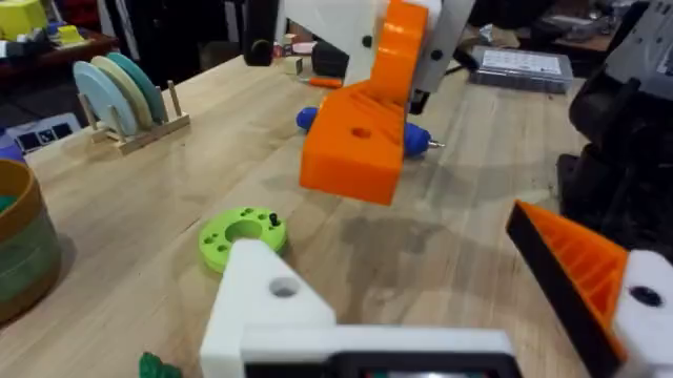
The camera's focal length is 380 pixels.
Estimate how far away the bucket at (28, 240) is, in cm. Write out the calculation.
Real size ≈ 12.0 cm
Edge pixels: (29, 169), (29, 307)
Size in pixels = 307 − 169 = 138 px
Distance = focal length × real size / size in pixels = 380 × 12.0 / 138 = 33.0 cm
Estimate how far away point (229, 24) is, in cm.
250.2
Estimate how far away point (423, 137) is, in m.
0.526
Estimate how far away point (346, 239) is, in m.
0.413
